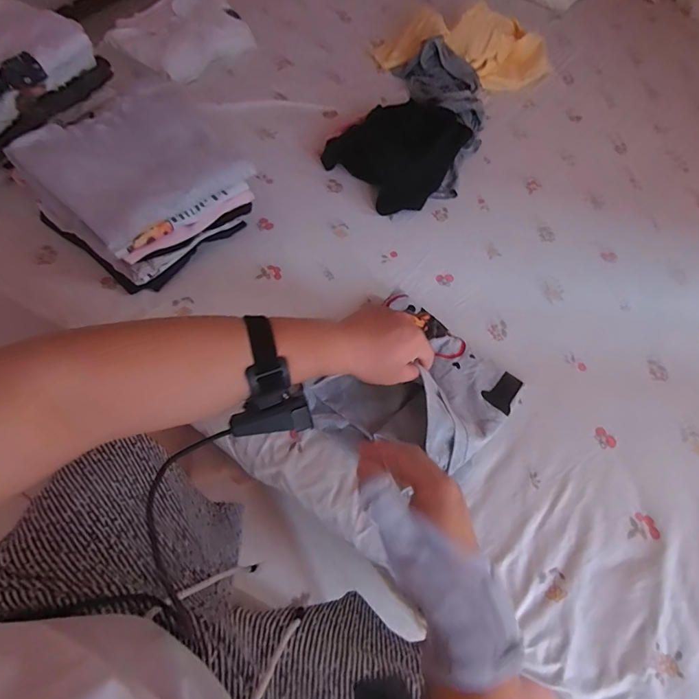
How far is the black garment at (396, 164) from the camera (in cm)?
75.3
